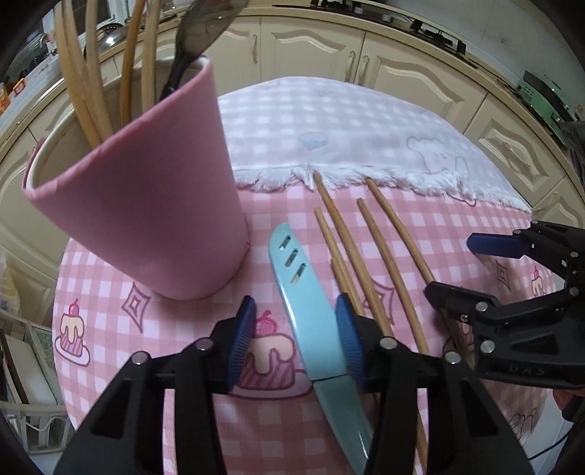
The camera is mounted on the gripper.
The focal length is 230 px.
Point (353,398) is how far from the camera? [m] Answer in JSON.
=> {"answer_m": 0.093}
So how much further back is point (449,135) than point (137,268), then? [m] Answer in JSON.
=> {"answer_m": 0.152}
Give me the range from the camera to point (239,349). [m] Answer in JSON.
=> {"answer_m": 0.085}
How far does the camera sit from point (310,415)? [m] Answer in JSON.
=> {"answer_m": 0.099}
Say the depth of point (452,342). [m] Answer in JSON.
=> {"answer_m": 0.119}
